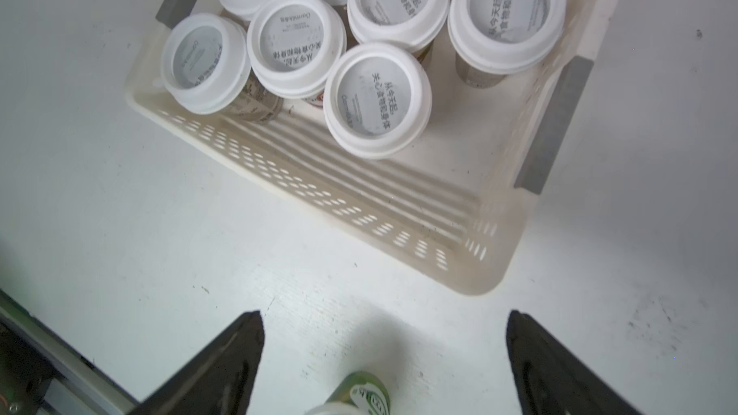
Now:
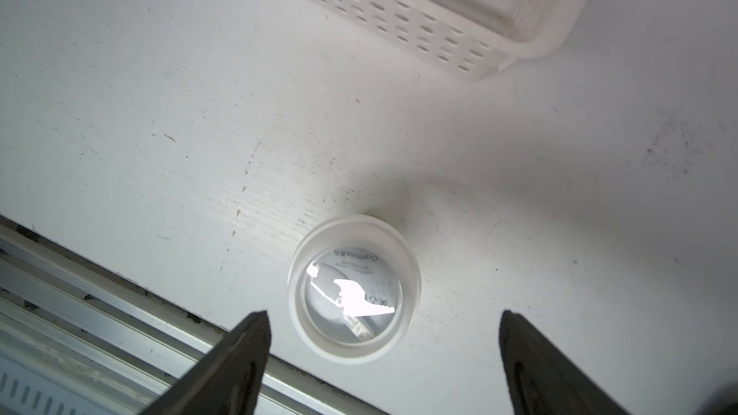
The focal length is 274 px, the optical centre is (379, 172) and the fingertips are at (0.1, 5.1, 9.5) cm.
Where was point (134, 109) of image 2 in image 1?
[182, 264]
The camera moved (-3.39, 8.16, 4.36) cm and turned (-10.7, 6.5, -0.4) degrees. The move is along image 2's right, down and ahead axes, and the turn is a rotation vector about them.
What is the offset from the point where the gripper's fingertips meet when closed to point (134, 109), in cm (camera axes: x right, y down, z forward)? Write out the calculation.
Match in image 1: (182, 264)
Lens distortion: small, but non-square pixels can throw off triangulation
Depth ≈ 21.8 cm
Right of the camera ≈ -19.6 cm
Down from the camera ≈ -4.7 cm
From the fingertips = (right, down, depth) - fingertips = (-19.6, -4.7, 21.8) - (0.1, 5.1, 9.5) = (-19.7, -9.8, 12.3) cm
Would the fingertips close on that exact spot? no
